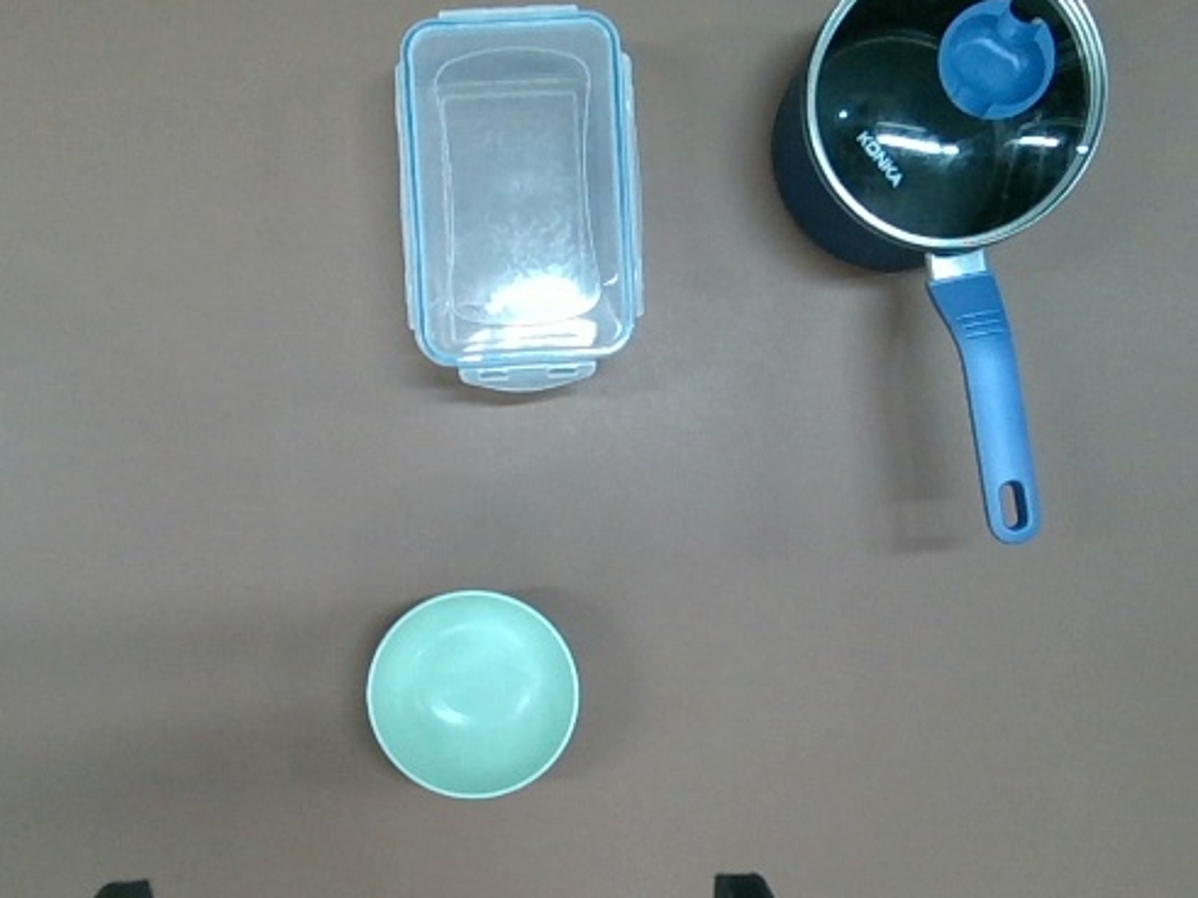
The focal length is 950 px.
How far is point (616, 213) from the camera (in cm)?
56.4
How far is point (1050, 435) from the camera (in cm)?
62.9
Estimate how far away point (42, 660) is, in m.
0.654
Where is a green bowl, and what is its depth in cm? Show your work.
Location: (474, 679)
Opposite edges: (367, 694), (577, 694)
Size in pixels = 577 - 367 = 210 px
Physical size: about 13.9 cm
Distance from the camera = focal length * physical size / size in pixels = 950 * 13.9 / 210 = 62.9 cm
